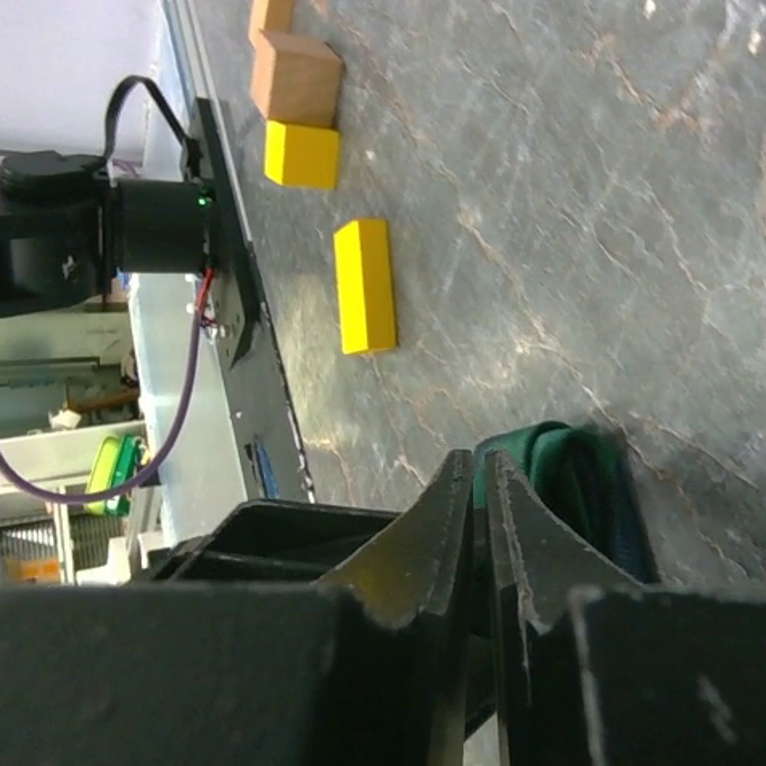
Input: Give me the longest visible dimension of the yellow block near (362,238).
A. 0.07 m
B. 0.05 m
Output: B
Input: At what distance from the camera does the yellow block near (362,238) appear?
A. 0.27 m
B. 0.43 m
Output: A
